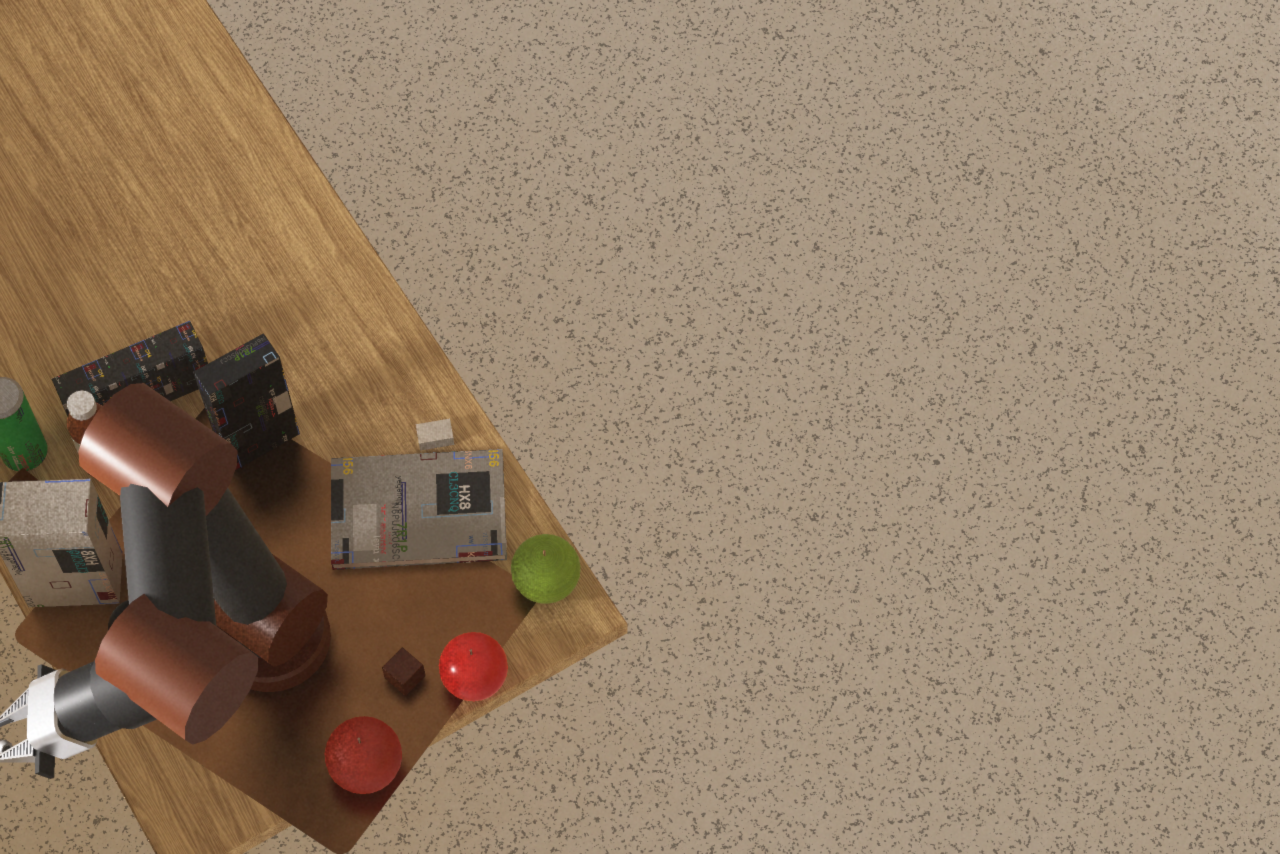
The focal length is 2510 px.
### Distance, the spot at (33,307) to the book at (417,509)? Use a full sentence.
The vector from the spot at (33,307) to the book at (417,509) has a length of 0.5 m.

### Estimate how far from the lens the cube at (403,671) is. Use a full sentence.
The estimated depth of the cube at (403,671) from the camera is 2.7 m.

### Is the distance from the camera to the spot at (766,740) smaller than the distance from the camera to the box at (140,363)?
No.

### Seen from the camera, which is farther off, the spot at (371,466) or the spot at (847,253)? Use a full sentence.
Looking at the spot at (371,466) and the spot at (847,253), the one further back is the spot at (847,253).

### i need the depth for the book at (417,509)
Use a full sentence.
The depth of the book at (417,509) is 2.8 m.

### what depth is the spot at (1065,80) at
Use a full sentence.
From the lens, the spot at (1065,80) is about 3.9 m away.

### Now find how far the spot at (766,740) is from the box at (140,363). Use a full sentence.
Measured point to point, the box at (140,363) and the spot at (766,740) are 1.0 m apart.

